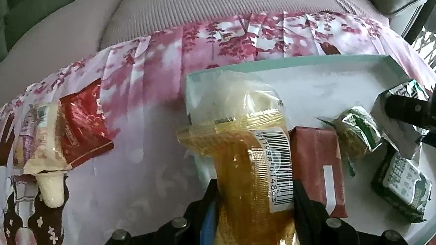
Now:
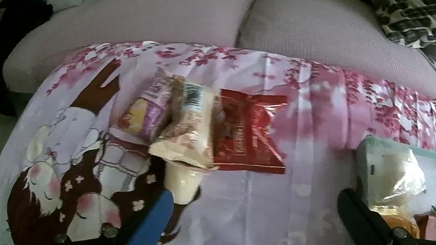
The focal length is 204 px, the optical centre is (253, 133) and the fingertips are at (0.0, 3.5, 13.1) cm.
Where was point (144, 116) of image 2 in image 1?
[22, 149]
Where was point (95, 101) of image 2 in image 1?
[4, 155]
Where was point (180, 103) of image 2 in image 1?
[36, 125]
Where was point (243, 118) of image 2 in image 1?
[66, 114]
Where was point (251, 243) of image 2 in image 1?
[106, 222]
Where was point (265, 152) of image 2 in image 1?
[90, 135]
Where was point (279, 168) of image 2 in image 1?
[109, 144]
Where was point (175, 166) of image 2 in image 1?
[40, 177]
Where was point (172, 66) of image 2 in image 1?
[42, 98]
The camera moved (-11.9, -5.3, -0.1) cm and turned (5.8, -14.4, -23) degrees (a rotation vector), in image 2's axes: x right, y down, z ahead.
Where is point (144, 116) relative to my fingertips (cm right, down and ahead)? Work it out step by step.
Same point in image 1: (22, 149)
Lens distortion: too large to triangulate
Depth by eye ≈ 19.1 cm
Right of the camera ≈ -11.4 cm
Down from the camera ≈ -1.7 cm
From the fingertips = (right, down, depth) - fingertips = (-11.4, -1.7, 19.1) - (0.0, 3.5, 13.1) = (-11.4, -5.2, 6.0) cm
Between the fingers? no
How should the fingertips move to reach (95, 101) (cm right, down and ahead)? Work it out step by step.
Same point in image 1: (4, 155)
Lens distortion: too large to triangulate
Depth by eye ≈ 22.4 cm
Right of the camera ≈ -22.6 cm
Down from the camera ≈ -4.6 cm
From the fingertips = (right, down, depth) - fingertips = (-22.6, -4.6, 22.4) - (0.0, 3.5, 13.1) = (-22.6, -8.1, 9.3) cm
Between the fingers? no
